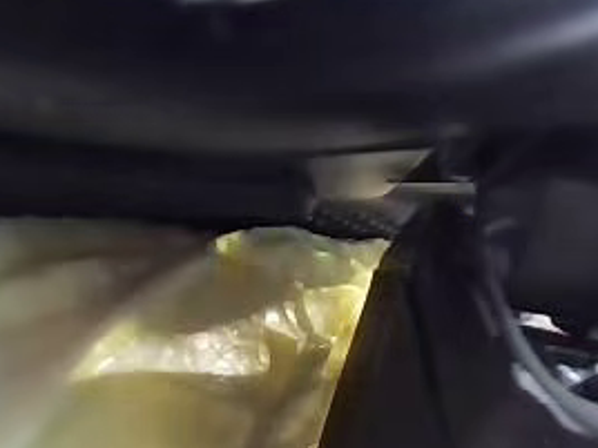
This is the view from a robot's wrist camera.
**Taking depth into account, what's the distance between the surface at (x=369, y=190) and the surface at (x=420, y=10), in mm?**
21 millimetres

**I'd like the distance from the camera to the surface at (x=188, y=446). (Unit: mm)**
86 millimetres

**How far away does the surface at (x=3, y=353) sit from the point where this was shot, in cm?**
7.9 centimetres

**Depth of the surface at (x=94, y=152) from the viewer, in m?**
0.063 metres

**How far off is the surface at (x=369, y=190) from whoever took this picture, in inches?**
2.7 inches

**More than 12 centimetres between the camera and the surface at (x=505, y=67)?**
No

